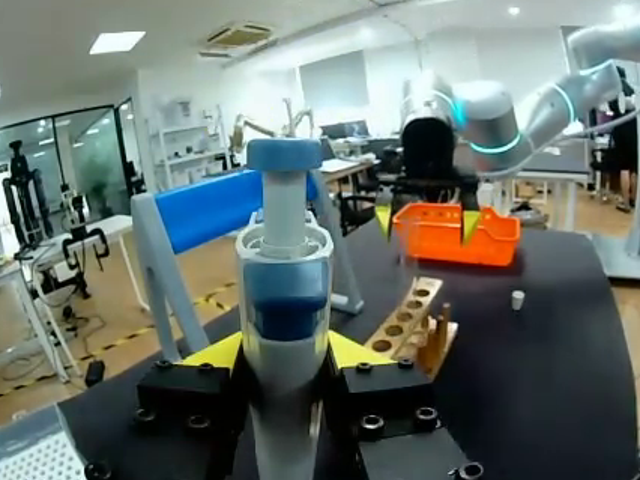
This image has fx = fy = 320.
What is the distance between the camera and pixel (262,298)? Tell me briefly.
The depth at pixel (262,298) is 0.10 meters.
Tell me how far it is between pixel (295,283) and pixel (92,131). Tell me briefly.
Pixel (295,283) and pixel (92,131) sit about 6.37 meters from each other.
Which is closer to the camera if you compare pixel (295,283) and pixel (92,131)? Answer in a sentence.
Between pixel (295,283) and pixel (92,131), the one more in the foreground is pixel (295,283).
